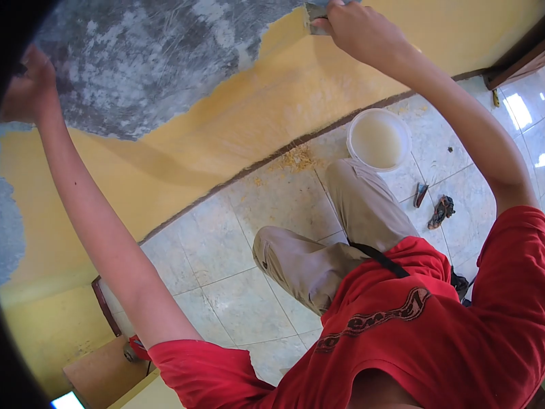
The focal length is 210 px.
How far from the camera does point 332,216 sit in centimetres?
82.0

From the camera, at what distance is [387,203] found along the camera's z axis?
0.476m

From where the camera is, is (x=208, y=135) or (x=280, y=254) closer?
(x=208, y=135)

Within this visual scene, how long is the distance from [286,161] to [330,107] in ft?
1.059

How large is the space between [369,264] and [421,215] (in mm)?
441

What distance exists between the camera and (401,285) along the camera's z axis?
0.265 metres

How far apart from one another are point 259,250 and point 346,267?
283 mm

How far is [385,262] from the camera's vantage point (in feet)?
1.408

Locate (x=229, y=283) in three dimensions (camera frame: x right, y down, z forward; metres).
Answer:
(-0.225, 0.391, 0.988)

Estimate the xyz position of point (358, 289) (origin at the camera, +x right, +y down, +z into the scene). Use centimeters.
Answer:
(19.4, 20.0, 42.9)

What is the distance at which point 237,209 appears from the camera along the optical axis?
0.945 meters

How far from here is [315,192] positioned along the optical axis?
83.2cm

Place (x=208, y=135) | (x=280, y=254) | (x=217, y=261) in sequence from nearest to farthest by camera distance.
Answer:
(x=208, y=135) < (x=280, y=254) < (x=217, y=261)

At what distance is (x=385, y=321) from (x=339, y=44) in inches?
14.17

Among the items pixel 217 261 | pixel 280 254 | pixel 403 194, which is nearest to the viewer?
pixel 280 254

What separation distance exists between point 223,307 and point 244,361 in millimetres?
873

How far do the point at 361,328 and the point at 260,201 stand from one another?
0.711 metres

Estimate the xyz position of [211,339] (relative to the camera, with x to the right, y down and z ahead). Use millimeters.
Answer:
(-407, 817, 1055)

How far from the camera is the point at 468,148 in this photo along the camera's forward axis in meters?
0.172

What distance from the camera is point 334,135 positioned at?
2.641 ft

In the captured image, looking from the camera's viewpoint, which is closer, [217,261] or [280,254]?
[280,254]

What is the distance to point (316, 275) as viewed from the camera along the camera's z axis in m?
0.540
